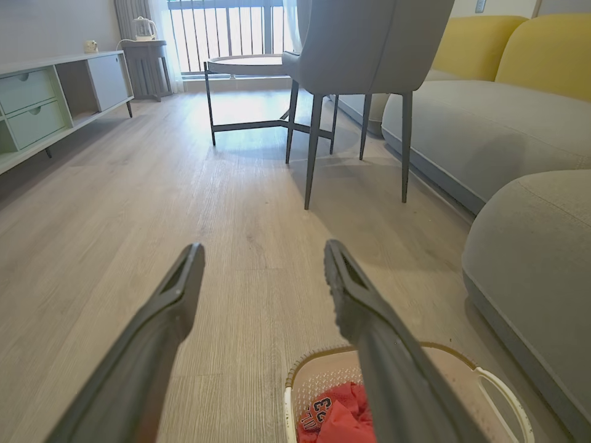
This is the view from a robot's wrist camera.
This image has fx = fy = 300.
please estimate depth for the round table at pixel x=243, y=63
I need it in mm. I'd say 1385mm.
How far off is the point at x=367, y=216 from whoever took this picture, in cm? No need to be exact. 112cm.
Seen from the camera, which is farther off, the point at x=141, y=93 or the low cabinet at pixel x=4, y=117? The point at x=141, y=93 is the farther one.
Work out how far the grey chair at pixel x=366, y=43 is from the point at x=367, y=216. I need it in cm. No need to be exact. Estimated: 56cm.
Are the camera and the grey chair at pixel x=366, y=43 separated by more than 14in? Yes
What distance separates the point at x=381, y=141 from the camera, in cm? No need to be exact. That's 182cm.
